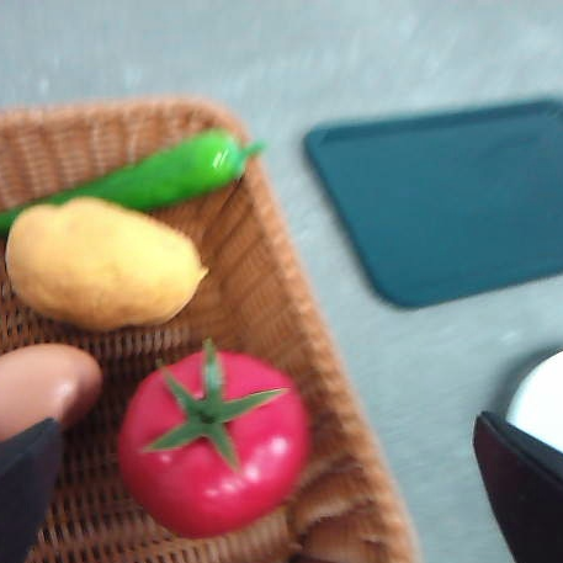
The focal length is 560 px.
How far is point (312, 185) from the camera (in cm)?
40.4
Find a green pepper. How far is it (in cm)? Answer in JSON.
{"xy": [207, 160], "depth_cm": 30.2}
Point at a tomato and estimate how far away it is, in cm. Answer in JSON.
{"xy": [213, 436], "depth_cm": 22.0}
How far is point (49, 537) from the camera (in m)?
0.256
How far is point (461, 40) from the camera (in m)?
0.529
